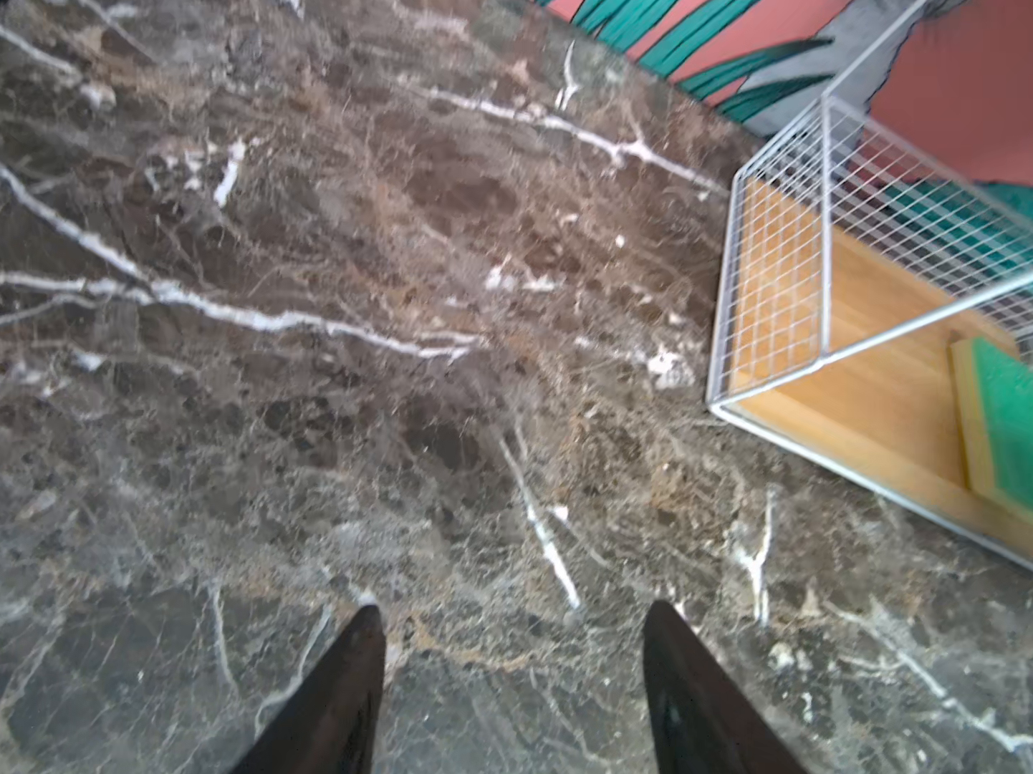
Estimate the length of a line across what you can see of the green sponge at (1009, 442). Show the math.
Real span ≈ 12.3 cm
Edge pixels: (990, 343), (1025, 518)
Span in the image = sqrt((1025 - 990)^2 + (518 - 343)^2) = 178 px
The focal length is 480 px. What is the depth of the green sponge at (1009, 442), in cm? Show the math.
Depth = focal length * real span / span in the image = 480 * 12.3 / 178 = 33.2 cm
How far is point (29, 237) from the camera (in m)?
0.21
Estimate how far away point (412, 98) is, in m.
0.31
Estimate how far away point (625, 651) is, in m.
0.24
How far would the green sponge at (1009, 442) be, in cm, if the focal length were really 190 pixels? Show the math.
Depth = focal length * real span / span in the image = 190 * 12.3 / 178 = 13.1 cm
